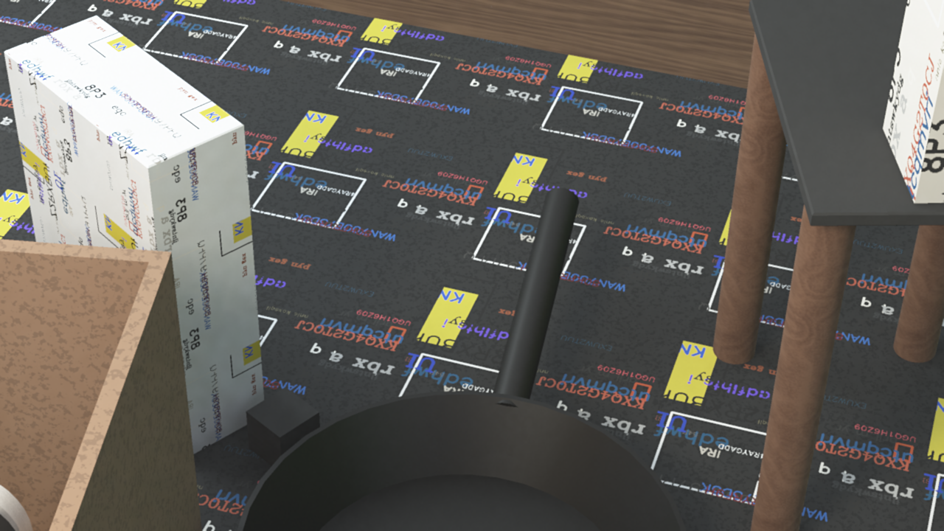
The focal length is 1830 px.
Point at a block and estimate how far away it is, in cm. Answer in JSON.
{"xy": [279, 424], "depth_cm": 105.6}
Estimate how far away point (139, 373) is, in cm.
82.9
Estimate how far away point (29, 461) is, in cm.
96.2
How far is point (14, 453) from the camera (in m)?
0.959
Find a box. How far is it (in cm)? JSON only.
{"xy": [147, 191], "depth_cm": 95.2}
